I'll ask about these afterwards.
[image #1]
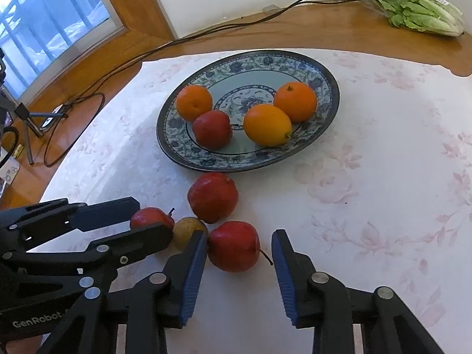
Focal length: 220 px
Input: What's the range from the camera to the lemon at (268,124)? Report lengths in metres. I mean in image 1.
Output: 0.152 m.
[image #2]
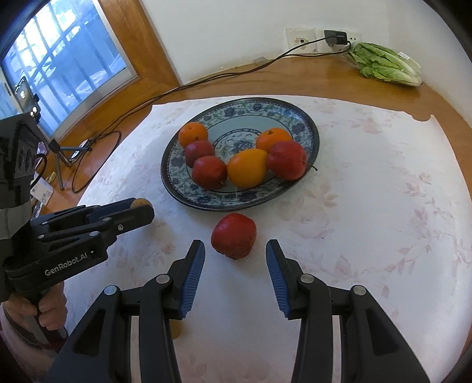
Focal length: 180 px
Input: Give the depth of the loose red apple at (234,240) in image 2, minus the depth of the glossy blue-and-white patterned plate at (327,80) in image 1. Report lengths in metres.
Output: -0.065 m.
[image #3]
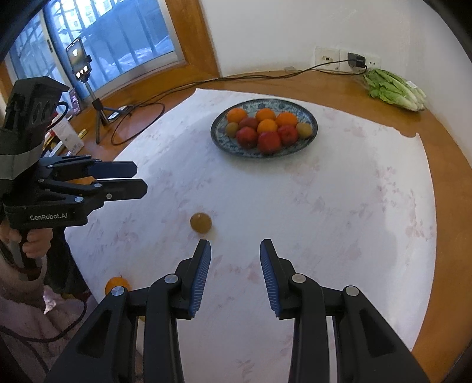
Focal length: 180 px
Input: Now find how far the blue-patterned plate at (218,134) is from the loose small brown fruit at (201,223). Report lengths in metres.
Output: 0.164 m.
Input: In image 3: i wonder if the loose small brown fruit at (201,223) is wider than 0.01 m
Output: Yes.
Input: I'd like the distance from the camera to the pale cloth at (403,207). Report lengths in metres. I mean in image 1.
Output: 0.121 m.
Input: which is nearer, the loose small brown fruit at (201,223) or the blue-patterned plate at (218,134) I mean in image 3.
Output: The loose small brown fruit.
